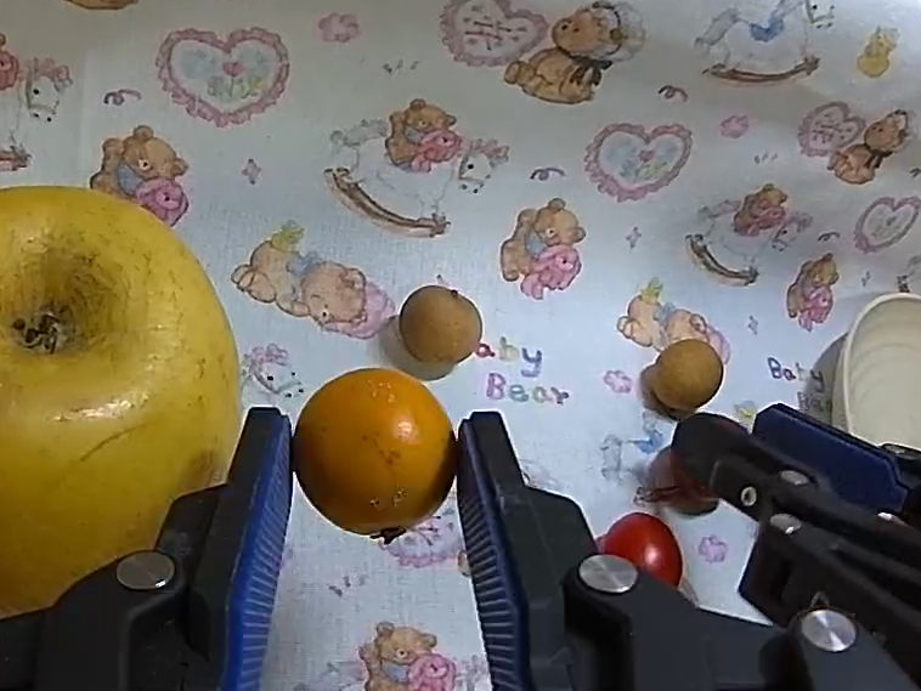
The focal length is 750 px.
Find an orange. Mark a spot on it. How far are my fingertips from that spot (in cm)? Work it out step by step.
Where the fingertips would meet: at (363, 433), depth ≈ 13.1 cm
Orange: at (372, 434), depth ≈ 11.5 cm
Forward = object depth - fingertip depth = 11.5 - 13.1 = -1.6 cm
Right of the fingertips ≈ 0.1 cm
Down from the fingertips ≈ -0.4 cm
Total distance = sqrt(forward^2 + right^2 + down^2) = sqrt((-1.6)^2 + 0.1^2 + (-0.4)^2) = 1.7 cm
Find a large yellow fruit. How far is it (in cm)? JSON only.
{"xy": [28, 379], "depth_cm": 11.1}
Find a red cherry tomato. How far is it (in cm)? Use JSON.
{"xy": [636, 538], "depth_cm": 17.6}
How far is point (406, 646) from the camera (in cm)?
16.1
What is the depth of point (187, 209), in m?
0.225
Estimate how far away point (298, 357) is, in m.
0.214
